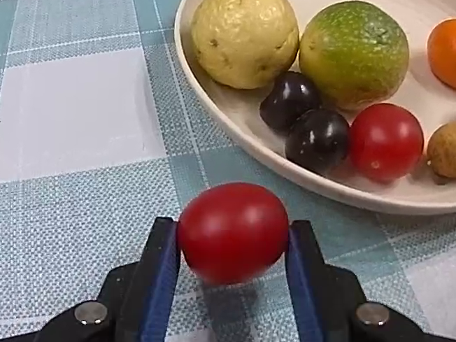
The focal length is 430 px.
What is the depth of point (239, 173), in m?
0.17
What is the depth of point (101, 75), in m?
0.21
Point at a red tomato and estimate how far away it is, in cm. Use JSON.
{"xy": [233, 232], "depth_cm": 11.0}
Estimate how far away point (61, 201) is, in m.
0.16
